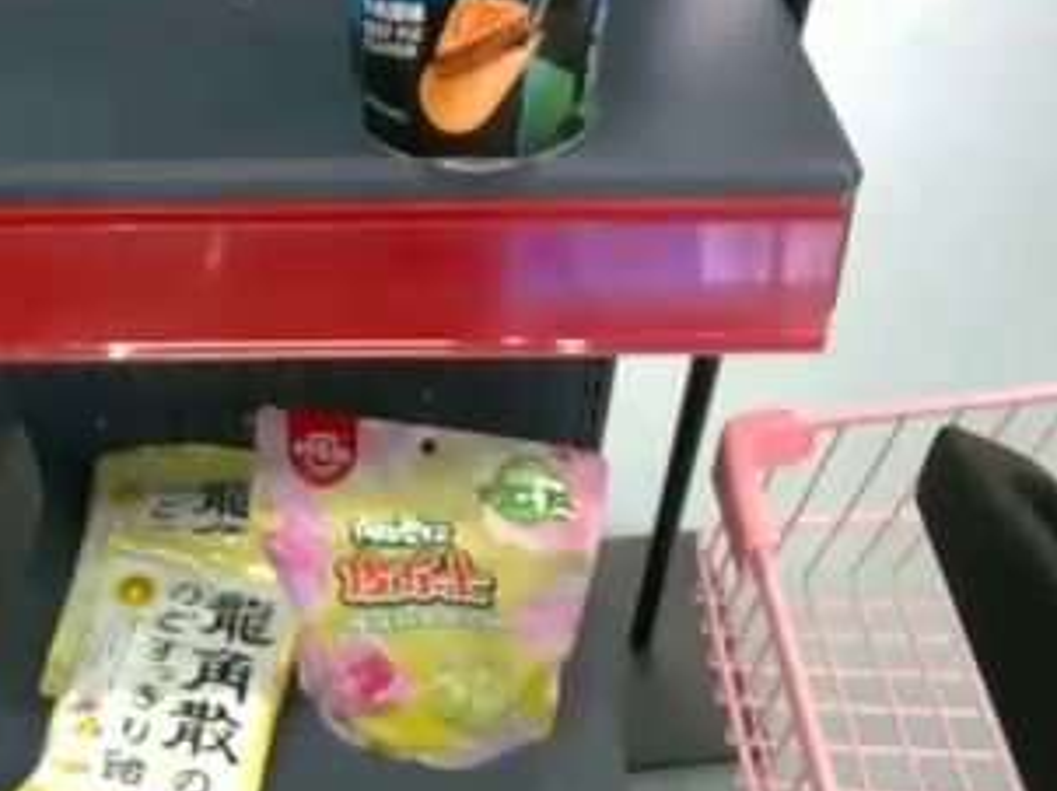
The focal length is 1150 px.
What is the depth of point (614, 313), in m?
0.294
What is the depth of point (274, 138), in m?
0.295
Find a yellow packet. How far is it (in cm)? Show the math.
Location: (166, 712)
Opposite edges: (79, 671), (273, 715)
Size in pixels = sqrt((273 - 79)^2 + (715 - 671)^2) = 199 px
Physical size: about 11.4 cm
Depth = focal length * physical size / size in pixels = 1150 * 11.4 / 199 = 65.9 cm
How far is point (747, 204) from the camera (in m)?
0.285
